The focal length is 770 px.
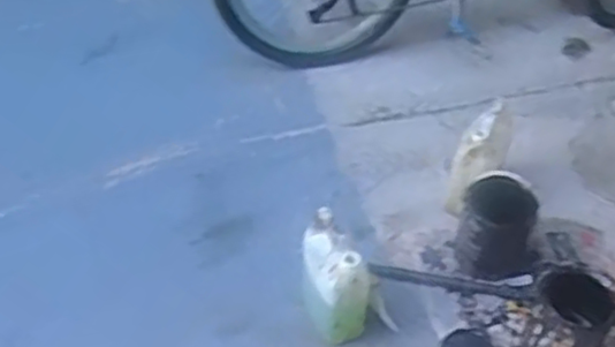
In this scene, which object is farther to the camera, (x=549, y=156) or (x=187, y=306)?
(x=549, y=156)

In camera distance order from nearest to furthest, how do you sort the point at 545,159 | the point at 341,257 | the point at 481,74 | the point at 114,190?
the point at 341,257
the point at 114,190
the point at 545,159
the point at 481,74

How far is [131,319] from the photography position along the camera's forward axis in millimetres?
1850

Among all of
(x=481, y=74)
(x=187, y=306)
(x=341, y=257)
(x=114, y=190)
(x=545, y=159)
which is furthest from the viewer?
(x=481, y=74)

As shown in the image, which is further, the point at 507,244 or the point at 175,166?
the point at 175,166

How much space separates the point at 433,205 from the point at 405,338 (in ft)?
1.527

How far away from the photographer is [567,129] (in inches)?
96.15

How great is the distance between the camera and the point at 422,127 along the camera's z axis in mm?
2388

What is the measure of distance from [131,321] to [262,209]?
1.566 feet

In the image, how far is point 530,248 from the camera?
6.675 feet

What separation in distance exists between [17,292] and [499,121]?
1266mm

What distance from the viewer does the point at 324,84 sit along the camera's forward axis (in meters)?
2.548

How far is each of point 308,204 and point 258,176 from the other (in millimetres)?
174

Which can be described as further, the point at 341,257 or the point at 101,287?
the point at 101,287

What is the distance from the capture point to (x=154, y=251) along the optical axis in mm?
1980

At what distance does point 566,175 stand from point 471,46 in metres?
0.562

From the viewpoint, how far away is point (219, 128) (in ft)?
7.792

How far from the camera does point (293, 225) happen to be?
6.786 feet

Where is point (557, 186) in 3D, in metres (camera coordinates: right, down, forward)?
(0.717, 0.037, 2.235)

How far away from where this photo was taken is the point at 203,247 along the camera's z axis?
200.6 centimetres

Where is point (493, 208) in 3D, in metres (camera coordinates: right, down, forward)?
(0.459, 0.086, 1.922)

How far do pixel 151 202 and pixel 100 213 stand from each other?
0.458ft

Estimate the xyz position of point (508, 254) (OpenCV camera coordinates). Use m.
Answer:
(0.493, 0.199, 1.909)
